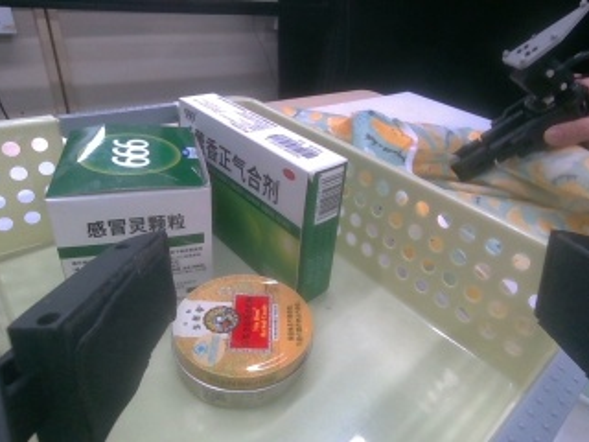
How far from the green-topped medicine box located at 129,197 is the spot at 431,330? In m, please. 0.185 m
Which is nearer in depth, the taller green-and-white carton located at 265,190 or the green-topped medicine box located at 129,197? the green-topped medicine box
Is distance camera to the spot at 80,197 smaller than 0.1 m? no
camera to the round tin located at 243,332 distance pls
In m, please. 0.198 m
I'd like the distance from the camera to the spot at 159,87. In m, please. 1.583 m
